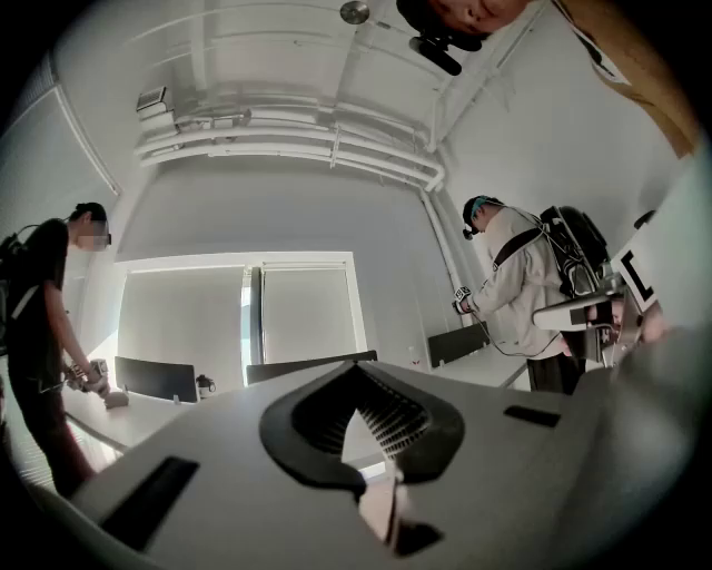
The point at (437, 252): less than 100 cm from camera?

No.

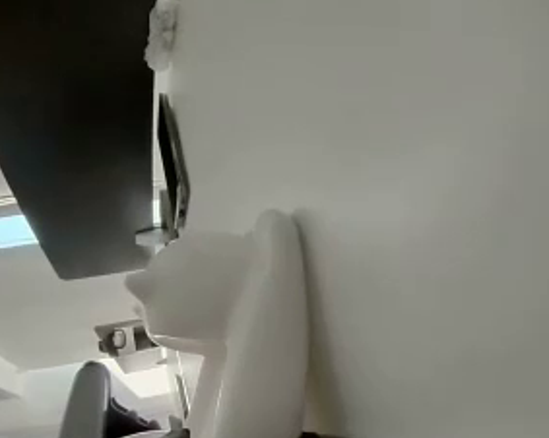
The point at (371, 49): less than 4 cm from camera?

No.

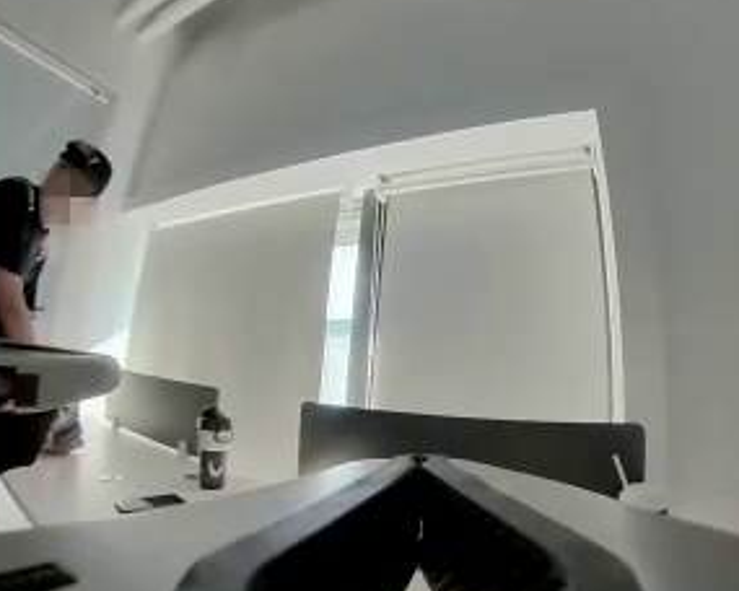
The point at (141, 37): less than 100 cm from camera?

No.

